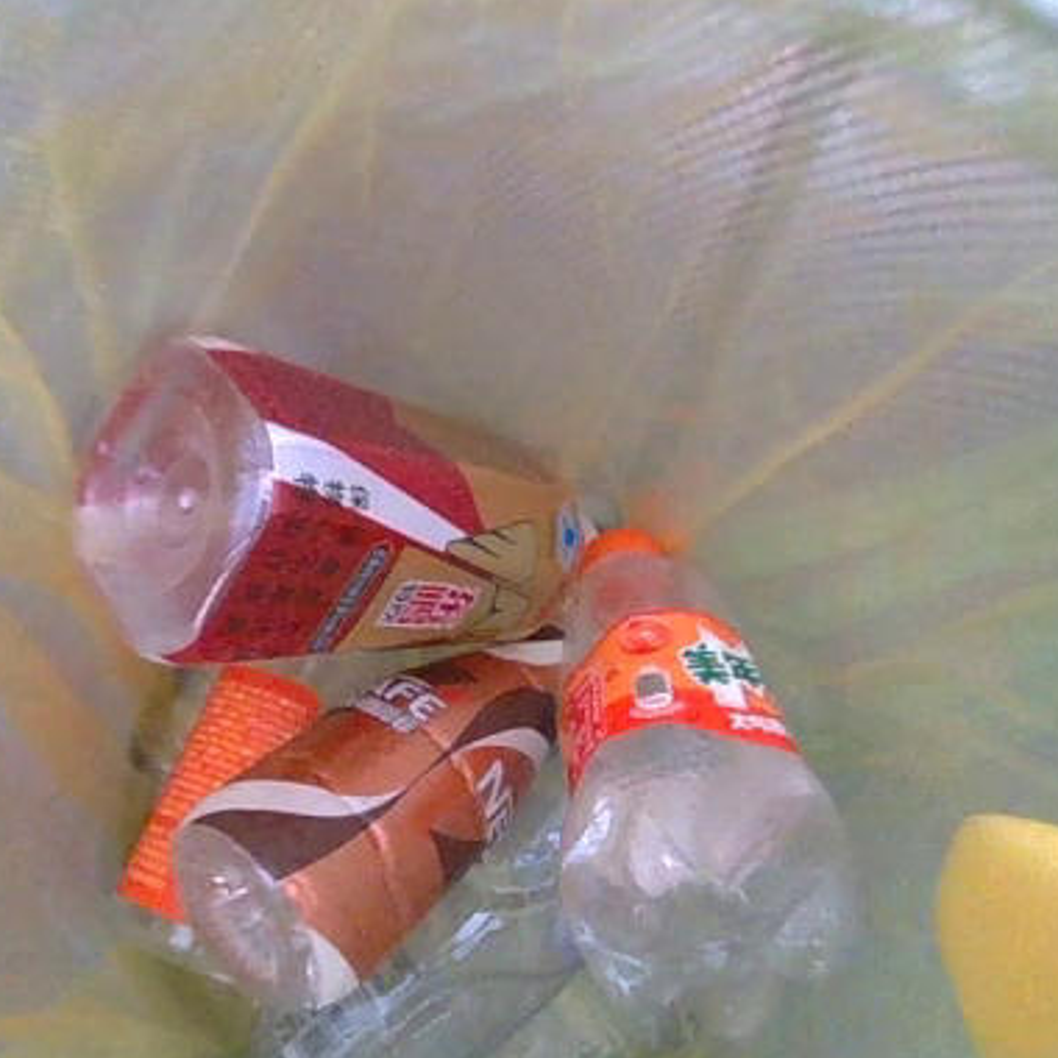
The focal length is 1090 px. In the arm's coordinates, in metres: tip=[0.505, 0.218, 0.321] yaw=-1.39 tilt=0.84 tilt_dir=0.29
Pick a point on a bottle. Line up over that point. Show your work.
Bottle: pixel (268, 510)
Where the gripper would land: (497, 881)
Error right in the picture ≈ -0.039 m
Error up in the picture ≈ 0.070 m
Picture right, in the arm's axes = (cos(yaw), sin(yaw)) = (cos(-1.39), sin(-1.39)) = (0.180, -0.984)
Picture up, in the arm's axes = (-sin(yaw), cos(yaw)) = (0.984, 0.180)
Move = error right × picture right + error up × picture up = -0.039 × (0.180, -0.984) + 0.070 × (0.984, 0.180) = (0.062, 0.051) m
Goal = tip + move = (0.505, 0.218) + (0.062, 0.051) = (0.567, 0.269) m
Distance to move = √(0.062² + 0.051²) = 0.080 m
Lined up before the move (within 0.02 m)? 0.080 ≥ 0.02, so no
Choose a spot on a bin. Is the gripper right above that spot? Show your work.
Bin: pixel (666, 154)
Where the gripper would land: (497, 881)
Error right in the picture ≈ 0.041 m
Error up in the picture ≈ 0.120 m
Picture right, in the arm's axes = (cos(yaw), sin(yaw)) = (cos(-1.39), sin(-1.39)) = (0.180, -0.984)
Picture up, in the arm's axes = (-sin(yaw), cos(yaw)) = (0.984, 0.180)
Move = error right × picture right + error up × picture up = 0.041 × (0.180, -0.984) + 0.120 × (0.984, 0.180) = (0.125, -0.019) m
Goal = tip + move = (0.505, 0.218) + (0.125, -0.019) = (0.630, 0.199) m
Distance to move = √(0.125² + (-0.019)²) = 0.126 m
Lined up (within 0.02 m)? 0.126 ≥ 0.02, so no
